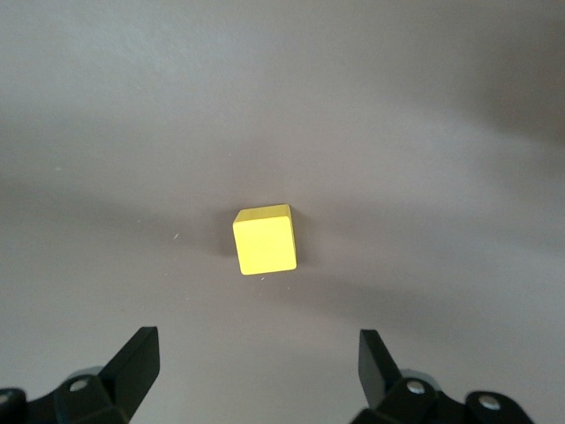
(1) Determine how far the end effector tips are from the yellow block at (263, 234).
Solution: 13.8 centimeters
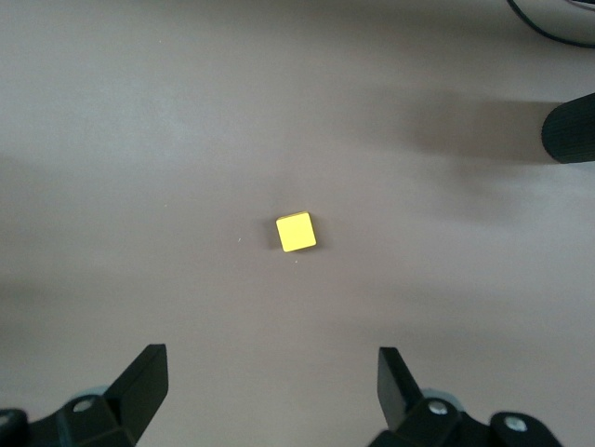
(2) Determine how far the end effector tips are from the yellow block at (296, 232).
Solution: 37.4 centimeters
